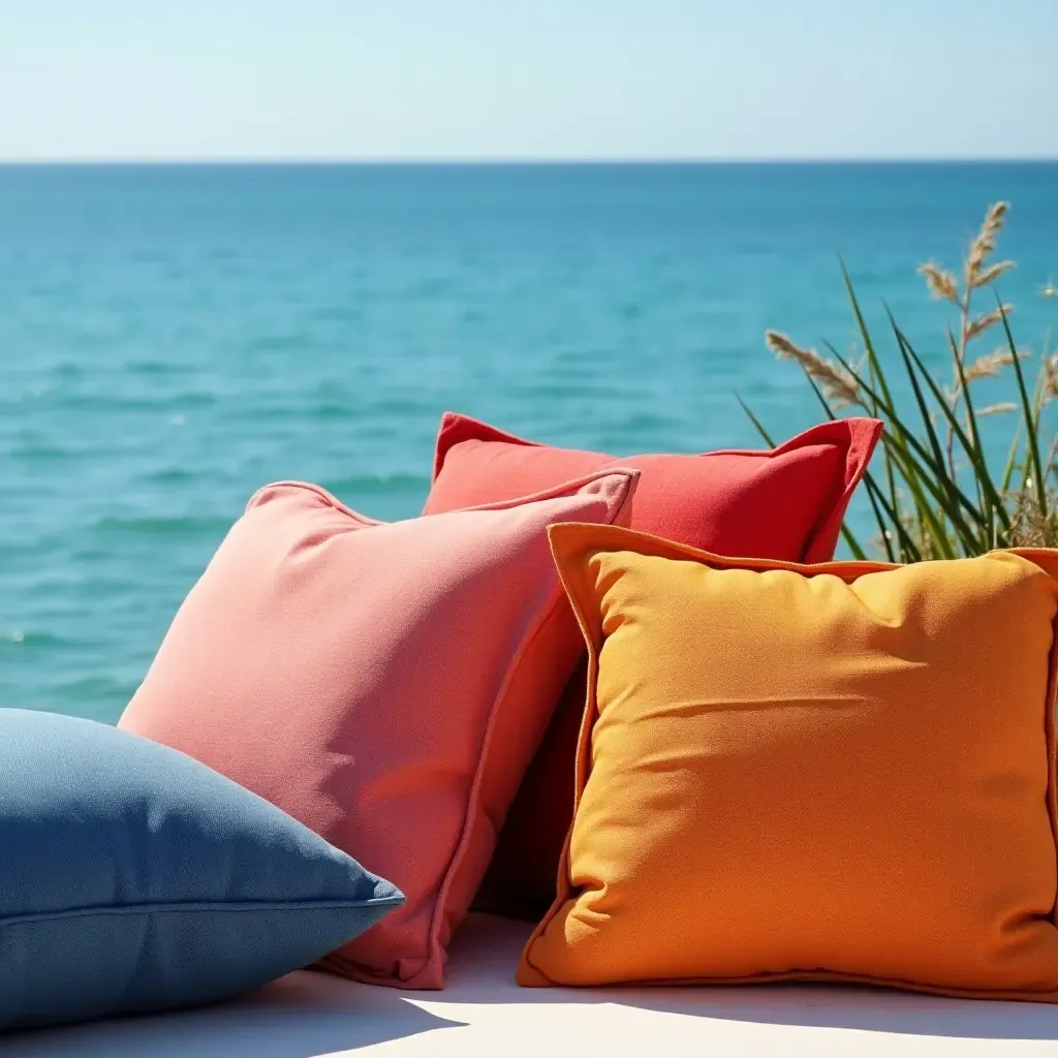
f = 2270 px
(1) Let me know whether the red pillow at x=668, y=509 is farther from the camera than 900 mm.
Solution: yes
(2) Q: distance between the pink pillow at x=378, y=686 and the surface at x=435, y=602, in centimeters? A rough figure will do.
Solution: About 9 cm, straight-line.
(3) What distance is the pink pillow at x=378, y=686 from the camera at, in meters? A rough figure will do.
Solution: The pink pillow at x=378, y=686 sits about 1.93 m away.
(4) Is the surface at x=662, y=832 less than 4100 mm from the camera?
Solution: yes
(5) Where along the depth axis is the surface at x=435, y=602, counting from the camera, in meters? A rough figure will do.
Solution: About 1.95 m.
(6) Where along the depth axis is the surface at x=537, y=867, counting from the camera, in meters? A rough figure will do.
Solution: Approximately 2.08 m.
